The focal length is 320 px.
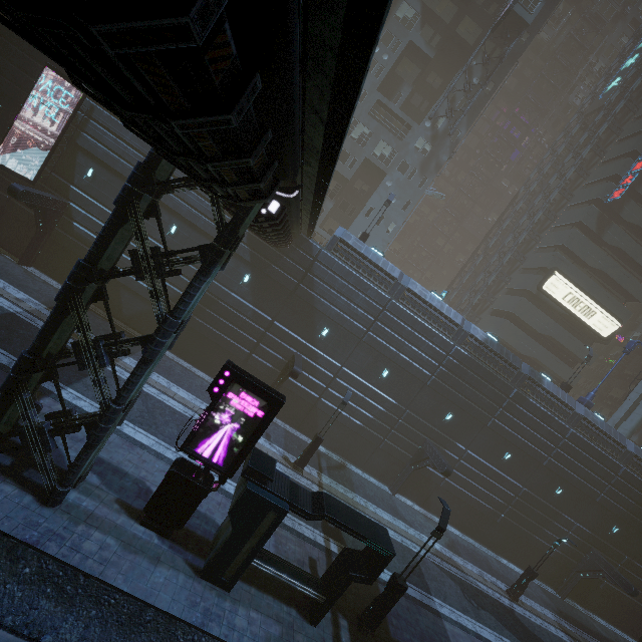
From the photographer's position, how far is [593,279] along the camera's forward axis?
37.2 m

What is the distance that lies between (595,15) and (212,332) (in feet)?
278

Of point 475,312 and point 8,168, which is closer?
point 8,168

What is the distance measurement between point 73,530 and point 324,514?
7.32 metres

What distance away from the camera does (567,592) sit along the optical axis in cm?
2675

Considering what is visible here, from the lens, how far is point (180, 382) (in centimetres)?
1972

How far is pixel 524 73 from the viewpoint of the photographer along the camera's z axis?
58.2m

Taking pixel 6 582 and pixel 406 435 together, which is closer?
pixel 6 582

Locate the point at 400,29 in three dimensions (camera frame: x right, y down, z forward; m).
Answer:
(8.24, -30.10, 33.16)

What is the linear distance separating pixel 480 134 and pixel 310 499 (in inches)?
2730

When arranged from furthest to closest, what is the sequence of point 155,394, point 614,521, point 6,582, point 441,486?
point 614,521
point 441,486
point 155,394
point 6,582

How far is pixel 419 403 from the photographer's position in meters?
24.3

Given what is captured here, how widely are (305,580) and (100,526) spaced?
709cm

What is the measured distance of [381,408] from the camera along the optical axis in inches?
944

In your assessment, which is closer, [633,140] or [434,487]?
[434,487]

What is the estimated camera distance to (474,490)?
83.6ft

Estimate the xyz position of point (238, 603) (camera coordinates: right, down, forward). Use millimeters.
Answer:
(-2639, 9003, 10234)

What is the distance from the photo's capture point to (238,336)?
22.5m

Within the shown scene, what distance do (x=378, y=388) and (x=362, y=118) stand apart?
2848 cm

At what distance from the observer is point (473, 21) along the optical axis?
33562 millimetres

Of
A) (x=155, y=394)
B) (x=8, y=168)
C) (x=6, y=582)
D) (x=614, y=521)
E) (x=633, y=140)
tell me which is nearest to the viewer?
(x=6, y=582)

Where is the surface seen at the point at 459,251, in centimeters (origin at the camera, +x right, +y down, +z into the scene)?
(2686, -1348, 6206)

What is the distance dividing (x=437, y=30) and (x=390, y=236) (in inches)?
838
